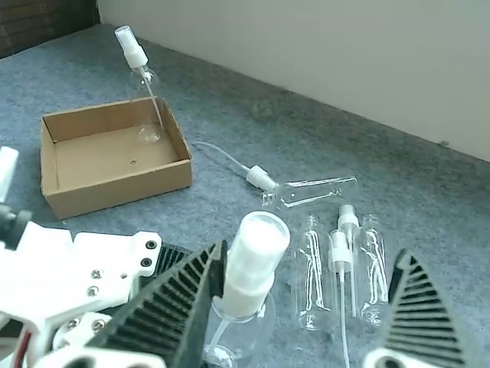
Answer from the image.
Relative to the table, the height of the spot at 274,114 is 0.0 inches.
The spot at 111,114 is 1.1 inches above the table.
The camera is 12.2 inches above the table.
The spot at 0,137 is 0.0 inches above the table.
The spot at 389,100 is 1.6 inches above the table.
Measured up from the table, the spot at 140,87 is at 3.1 inches.
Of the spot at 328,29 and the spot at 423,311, the spot at 423,311 is higher.
